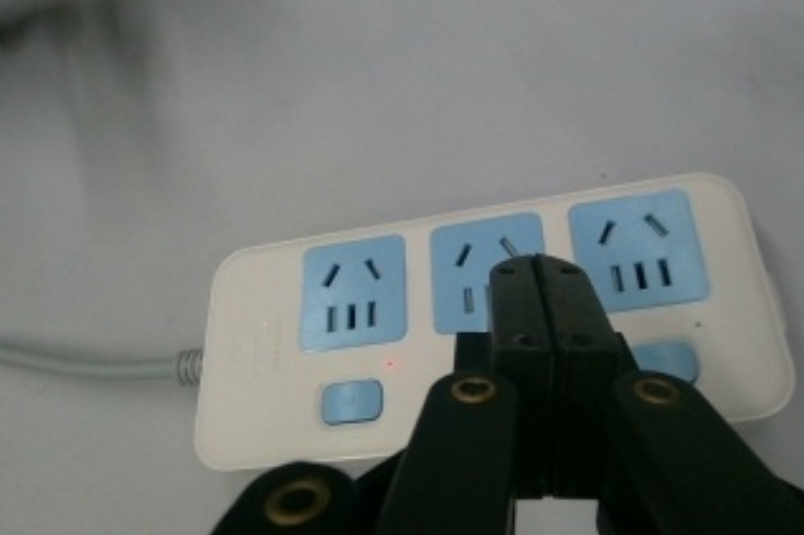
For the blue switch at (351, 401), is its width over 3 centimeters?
no
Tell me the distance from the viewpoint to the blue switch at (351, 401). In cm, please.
Roughly 15.4 centimeters from the viewpoint.
